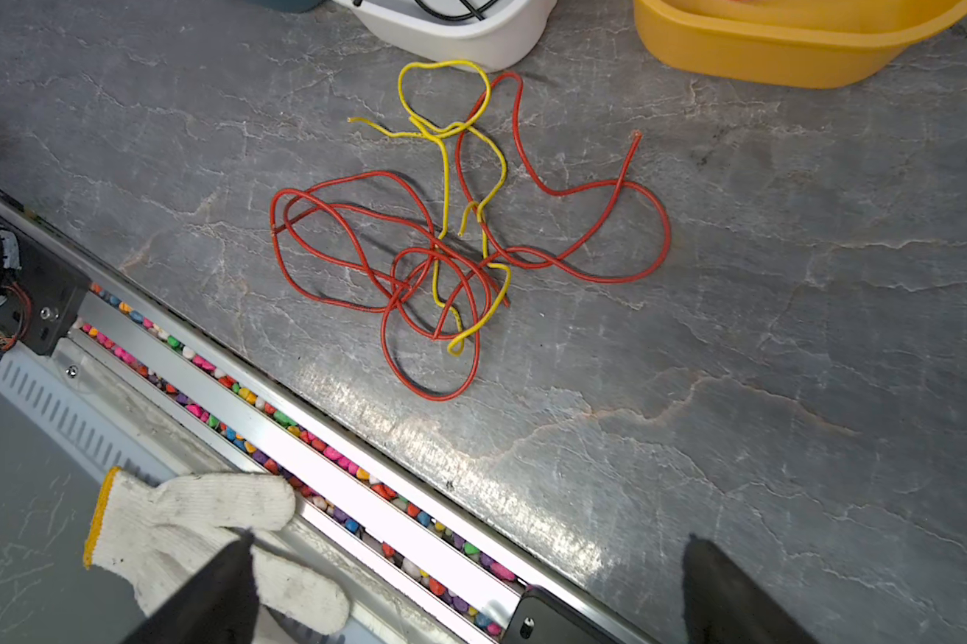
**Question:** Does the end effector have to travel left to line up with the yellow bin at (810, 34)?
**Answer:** no

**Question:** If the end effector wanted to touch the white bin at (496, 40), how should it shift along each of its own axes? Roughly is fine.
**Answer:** right: 2 cm, up: 8 cm, forward: 26 cm

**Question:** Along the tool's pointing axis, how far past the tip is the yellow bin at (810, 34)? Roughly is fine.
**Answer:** ~19 cm

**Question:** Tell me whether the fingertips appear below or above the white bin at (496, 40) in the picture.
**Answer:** below

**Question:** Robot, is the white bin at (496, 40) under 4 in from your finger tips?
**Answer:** no

